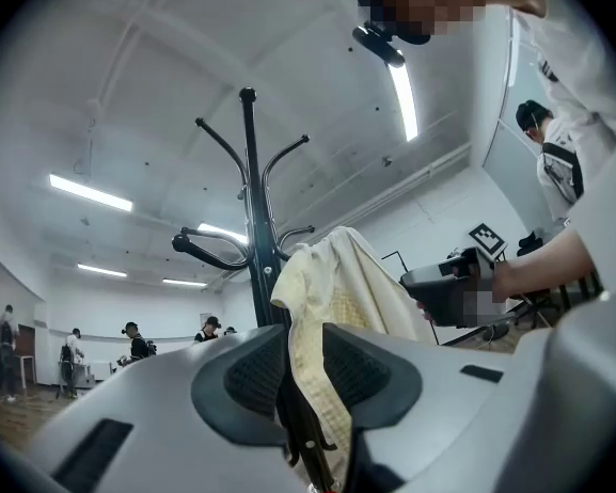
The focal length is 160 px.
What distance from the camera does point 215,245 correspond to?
368.3 centimetres

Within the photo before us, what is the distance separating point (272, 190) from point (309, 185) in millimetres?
774

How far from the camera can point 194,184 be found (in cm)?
232.2

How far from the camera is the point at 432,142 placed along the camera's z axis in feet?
7.960

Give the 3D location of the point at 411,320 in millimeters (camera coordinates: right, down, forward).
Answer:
(141, 101, 187)

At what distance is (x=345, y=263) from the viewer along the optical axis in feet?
0.744

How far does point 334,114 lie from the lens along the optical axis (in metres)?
2.156

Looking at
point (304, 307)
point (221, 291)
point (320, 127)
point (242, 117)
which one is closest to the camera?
point (304, 307)

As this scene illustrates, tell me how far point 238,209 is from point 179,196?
46.12 inches

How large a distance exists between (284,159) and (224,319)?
5.655 m

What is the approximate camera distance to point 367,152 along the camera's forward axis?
2.896 m

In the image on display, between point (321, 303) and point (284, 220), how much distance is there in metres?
3.874

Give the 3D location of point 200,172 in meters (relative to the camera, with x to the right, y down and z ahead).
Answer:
(-1.757, -1.222, 2.206)

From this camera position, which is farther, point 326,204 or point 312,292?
point 326,204

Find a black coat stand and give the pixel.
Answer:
(249, 192)

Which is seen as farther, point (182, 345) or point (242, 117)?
point (182, 345)

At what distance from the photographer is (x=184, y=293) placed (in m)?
4.409

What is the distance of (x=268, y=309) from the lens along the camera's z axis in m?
0.199
